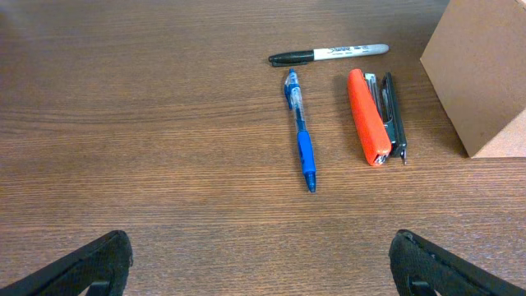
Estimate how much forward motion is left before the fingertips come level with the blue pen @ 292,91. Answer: 7.8 inches.
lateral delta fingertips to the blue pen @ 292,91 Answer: 1.2 inches to the right.
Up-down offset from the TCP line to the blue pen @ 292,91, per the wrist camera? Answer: 0.2 inches up.
